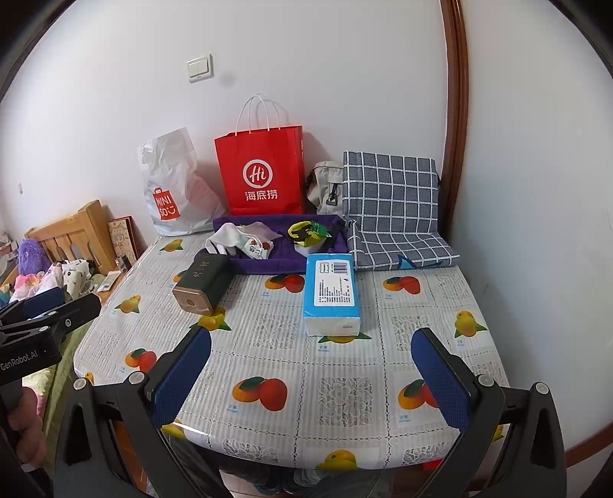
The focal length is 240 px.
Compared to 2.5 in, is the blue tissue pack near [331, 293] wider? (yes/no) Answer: yes
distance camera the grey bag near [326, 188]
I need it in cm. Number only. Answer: 64.2
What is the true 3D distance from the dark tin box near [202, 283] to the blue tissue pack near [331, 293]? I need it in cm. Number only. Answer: 23.5
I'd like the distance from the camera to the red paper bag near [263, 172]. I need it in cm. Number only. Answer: 60.3
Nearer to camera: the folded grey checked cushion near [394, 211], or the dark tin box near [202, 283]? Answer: dark tin box
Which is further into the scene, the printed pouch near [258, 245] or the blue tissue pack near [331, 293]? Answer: printed pouch
